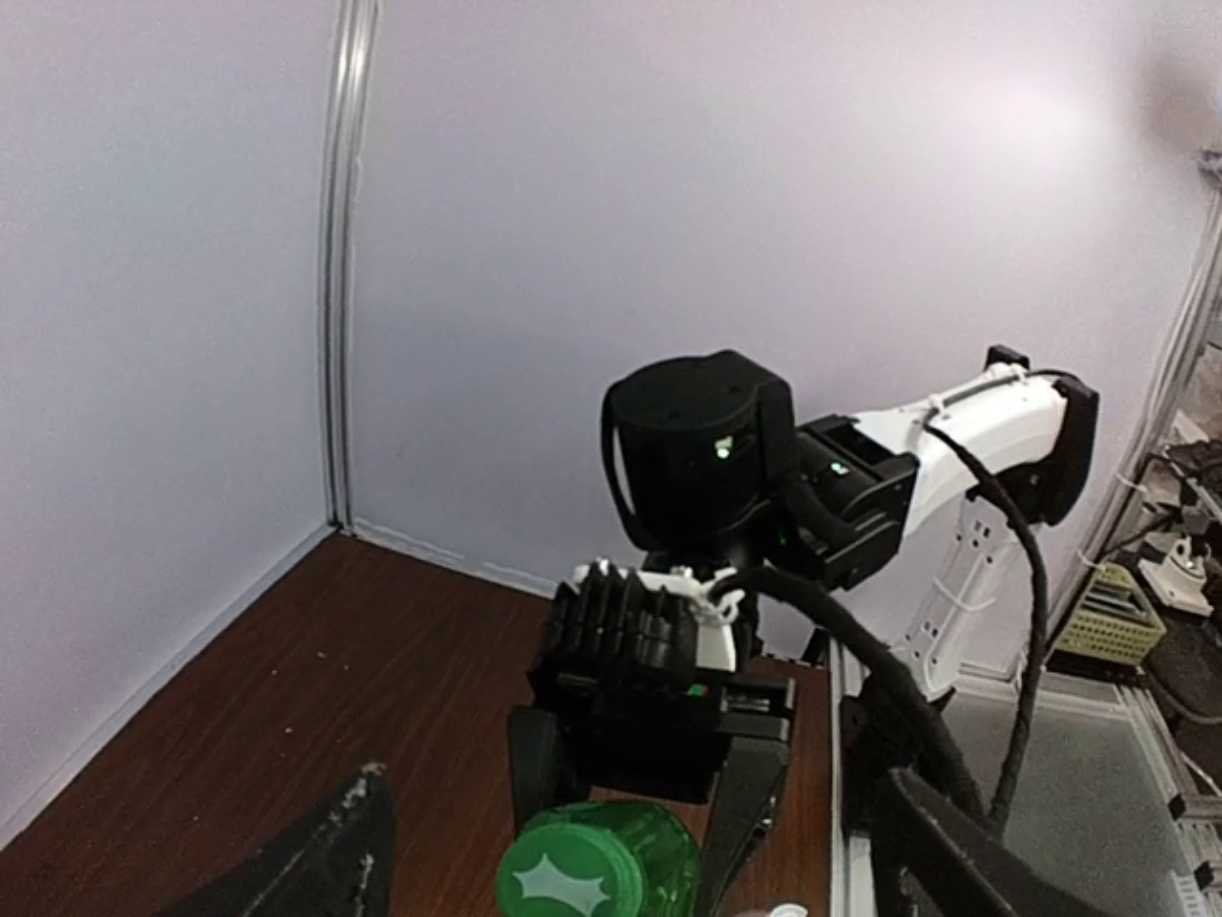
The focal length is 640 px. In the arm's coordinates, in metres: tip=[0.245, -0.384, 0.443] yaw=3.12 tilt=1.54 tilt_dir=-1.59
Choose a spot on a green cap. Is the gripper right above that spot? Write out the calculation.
Green cap: pixel (600, 864)
Where the gripper would land: (609, 903)
Gap right in the image ≈ -0.002 m
Gap up in the image ≈ 0.009 m
Image right, in the arm's axes = (cos(yaw), sin(yaw)) = (cos(3.12), sin(3.12)) = (-1.000, 0.022)
Image up, in the arm's axes = (-sin(yaw), cos(yaw)) = (-0.022, -1.000)
Move = gap right × image right + gap up × image up = -0.002 × (-1.000, 0.022) + 0.009 × (-0.022, -1.000) = (0.002, -0.009) m
New position = tip + move = (0.245, -0.384) + (0.002, -0.009) = (0.247, -0.393) m
Length of the move = √(0.002² + (-0.009)²) = 0.009 m
Lined up (within 0.02 m)? 0.009 < 0.02, so yes
